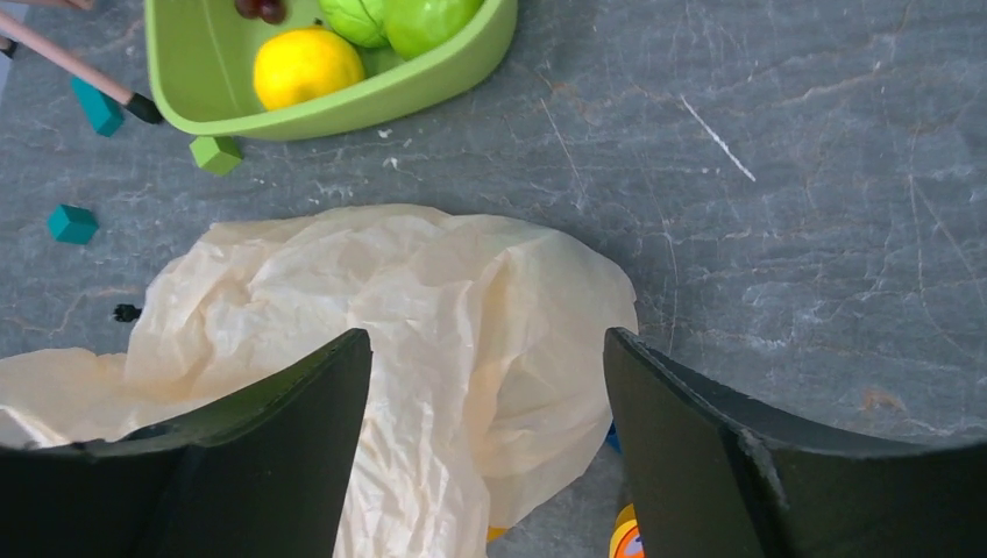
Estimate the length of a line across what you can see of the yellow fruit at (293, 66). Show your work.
Real size: about 7.0 cm
Opposite edges: (254, 79), (353, 48)
Size in the image = sqrt((353 - 254)^2 + (79 - 48)^2) = 104 px
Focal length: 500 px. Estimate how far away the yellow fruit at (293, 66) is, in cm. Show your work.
Distance = focal length * real size / size in the image = 500 * 7.0 / 104 = 33.7 cm
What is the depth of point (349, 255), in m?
0.27
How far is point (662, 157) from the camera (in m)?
0.31
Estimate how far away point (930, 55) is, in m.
0.27
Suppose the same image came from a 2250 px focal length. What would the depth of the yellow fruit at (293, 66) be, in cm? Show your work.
Distance = focal length * real size / size in the image = 2250 * 7.0 / 104 = 151.4 cm
